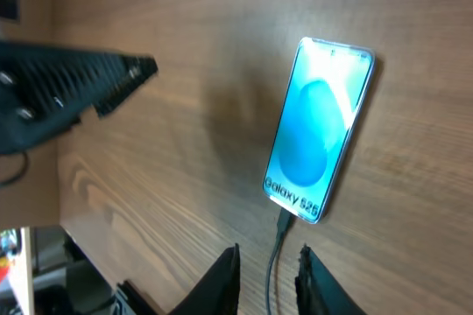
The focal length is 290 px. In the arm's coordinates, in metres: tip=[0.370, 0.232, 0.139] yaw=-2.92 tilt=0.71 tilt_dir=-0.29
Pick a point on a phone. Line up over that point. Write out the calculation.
Phone: pixel (334, 66)
Where the gripper would land: (390, 187)
Error right in the picture ~ -0.043 m
Error up in the picture ~ 0.093 m
Picture right, in the arm's axes = (cos(yaw), sin(yaw)) = (cos(-2.92), sin(-2.92)) = (-0.976, -0.220)
Picture up, in the arm's axes = (-sin(yaw), cos(yaw)) = (0.220, -0.976)
Move = error right * picture right + error up * picture up = -0.043 * (-0.976, -0.220) + 0.093 * (0.220, -0.976) = (0.062, -0.081) m
New position = tip + move = (0.370, 0.232) + (0.062, -0.081) = (0.432, 0.151) m
Distance to move = sqrt(0.062**2 + (-0.081)**2) = 0.102 m
Lined up before the move (within 0.02 m)? 0.102 >= 0.02, so no
